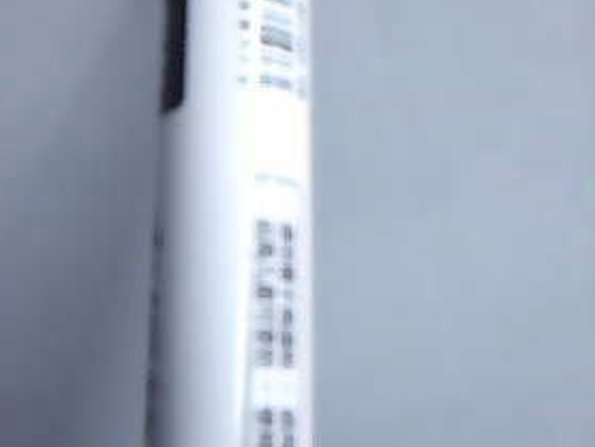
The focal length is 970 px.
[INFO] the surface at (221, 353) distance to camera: 3.2 inches
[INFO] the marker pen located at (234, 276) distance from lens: 3.2 inches
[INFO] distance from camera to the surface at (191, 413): 3.2 inches
